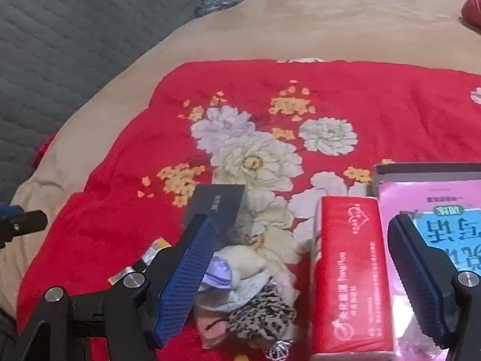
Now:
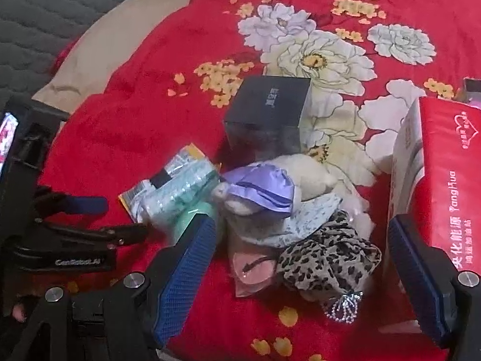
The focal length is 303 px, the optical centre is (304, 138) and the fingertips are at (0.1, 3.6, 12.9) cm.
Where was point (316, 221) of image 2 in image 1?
[250, 293]
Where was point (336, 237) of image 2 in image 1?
[264, 303]
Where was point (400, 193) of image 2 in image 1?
[312, 269]
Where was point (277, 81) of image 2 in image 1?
[220, 188]
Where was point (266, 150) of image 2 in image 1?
[215, 242]
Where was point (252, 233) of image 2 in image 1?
[208, 303]
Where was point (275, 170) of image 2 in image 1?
[219, 260]
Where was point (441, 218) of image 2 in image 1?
[331, 288]
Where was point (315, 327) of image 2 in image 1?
out of view
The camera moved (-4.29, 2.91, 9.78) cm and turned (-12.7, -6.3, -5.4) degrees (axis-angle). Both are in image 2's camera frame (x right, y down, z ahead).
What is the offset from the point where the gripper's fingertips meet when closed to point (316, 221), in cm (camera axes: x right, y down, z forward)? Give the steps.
In image 1: (250, 293)
Lens distortion: too large to triangulate
Depth ≈ 21.5 cm
Right of the camera = (x - centre x) × depth / focal length = (316 - 304) × 21.5 / 303 = 0.9 cm
Down from the camera = (y - centre y) × depth / focal length = (221 - 138) × 21.5 / 303 = 5.9 cm
Offset = (right, down, depth) - fingertips = (0.9, 5.9, 21.5) - (0.1, 3.6, 12.9) = (0.8, 2.3, 8.6) cm
Would closing now pinch that exact spot? no
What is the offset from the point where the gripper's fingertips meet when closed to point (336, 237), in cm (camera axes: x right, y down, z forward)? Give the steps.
In image 1: (264, 303)
Lens distortion: too large to triangulate
Depth ≈ 20.1 cm
Right of the camera ≈ 2.2 cm
Down from the camera ≈ 6.8 cm
Offset = (right, down, depth) - fingertips = (2.2, 6.8, 20.1) - (0.1, 3.6, 12.9) = (2.1, 3.2, 7.2) cm
Would closing now pinch that exact spot? no
